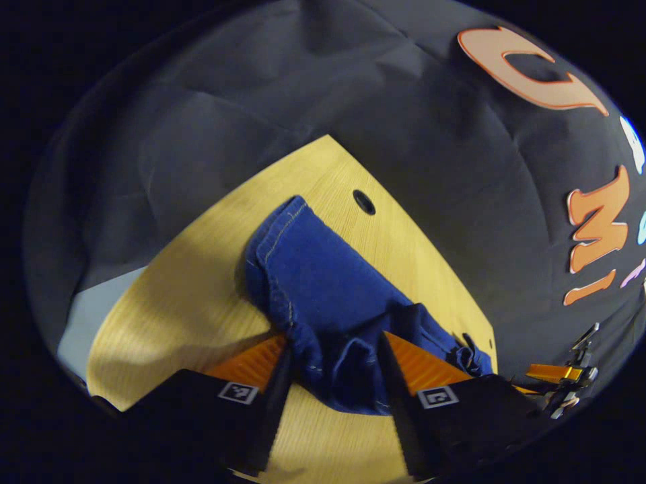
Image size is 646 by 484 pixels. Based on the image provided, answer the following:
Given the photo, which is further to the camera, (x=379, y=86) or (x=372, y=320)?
(x=379, y=86)

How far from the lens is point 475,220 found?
0.451 m

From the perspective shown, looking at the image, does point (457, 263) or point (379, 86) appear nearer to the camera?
point (379, 86)

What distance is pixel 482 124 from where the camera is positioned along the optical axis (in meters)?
0.282

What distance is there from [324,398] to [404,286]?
0.865ft

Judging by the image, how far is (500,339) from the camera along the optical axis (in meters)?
0.821

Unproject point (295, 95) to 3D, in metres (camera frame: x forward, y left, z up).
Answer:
(0.335, 0.064, 0.334)

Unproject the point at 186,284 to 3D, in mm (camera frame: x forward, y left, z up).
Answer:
(118, 90, -31)

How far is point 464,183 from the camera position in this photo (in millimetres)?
397

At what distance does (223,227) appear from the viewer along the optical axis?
0.164 meters

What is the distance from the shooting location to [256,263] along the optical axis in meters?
0.159

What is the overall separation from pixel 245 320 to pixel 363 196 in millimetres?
328

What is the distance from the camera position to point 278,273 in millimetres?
171

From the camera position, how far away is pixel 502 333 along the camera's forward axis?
2.582ft

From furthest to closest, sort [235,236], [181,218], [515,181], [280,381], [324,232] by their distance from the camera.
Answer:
[181,218], [515,181], [324,232], [235,236], [280,381]

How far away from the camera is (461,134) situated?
323 millimetres

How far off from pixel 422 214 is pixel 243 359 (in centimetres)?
53.5

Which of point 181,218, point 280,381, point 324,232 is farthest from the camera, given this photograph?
point 181,218

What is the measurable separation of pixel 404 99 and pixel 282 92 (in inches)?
9.58

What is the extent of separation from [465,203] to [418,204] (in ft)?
0.401

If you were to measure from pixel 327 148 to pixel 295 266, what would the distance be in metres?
0.327

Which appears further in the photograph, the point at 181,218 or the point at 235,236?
the point at 181,218

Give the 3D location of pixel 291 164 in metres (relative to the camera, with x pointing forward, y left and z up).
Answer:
(0.288, 0.046, 0.126)
